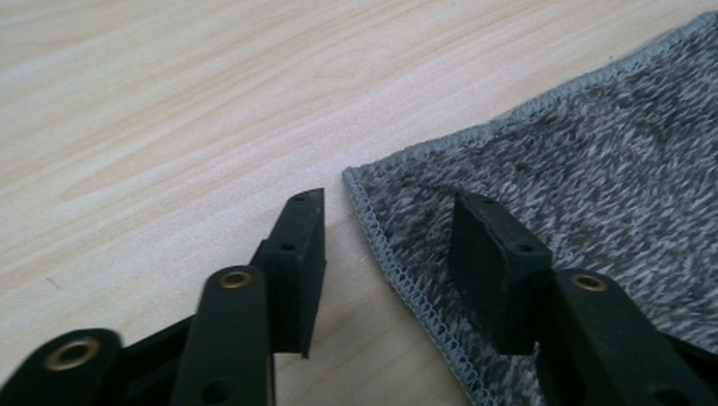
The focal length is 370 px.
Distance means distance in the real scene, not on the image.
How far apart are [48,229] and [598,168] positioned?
0.180m

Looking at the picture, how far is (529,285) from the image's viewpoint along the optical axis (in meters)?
0.068

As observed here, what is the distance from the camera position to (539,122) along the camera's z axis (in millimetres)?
129

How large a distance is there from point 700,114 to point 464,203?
11.1 cm

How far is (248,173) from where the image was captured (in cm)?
12.2

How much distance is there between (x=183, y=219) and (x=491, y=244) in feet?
0.305

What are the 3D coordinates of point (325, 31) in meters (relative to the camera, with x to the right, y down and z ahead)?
(-0.013, -0.067, 0.143)

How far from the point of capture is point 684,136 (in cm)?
12.8

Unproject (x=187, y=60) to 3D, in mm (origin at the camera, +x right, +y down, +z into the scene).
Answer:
(-65, -54, 138)

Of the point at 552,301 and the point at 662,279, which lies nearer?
the point at 552,301

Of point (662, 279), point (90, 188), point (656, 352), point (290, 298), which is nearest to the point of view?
point (656, 352)

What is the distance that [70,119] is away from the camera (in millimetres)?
128

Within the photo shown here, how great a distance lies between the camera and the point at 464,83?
13.5 centimetres

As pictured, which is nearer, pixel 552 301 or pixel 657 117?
pixel 552 301

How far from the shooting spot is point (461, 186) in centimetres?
10.4

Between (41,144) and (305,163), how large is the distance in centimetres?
9.1

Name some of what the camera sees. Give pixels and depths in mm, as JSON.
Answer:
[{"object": "cloth", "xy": [593, 170], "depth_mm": 123}]

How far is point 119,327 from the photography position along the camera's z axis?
0.346 feet
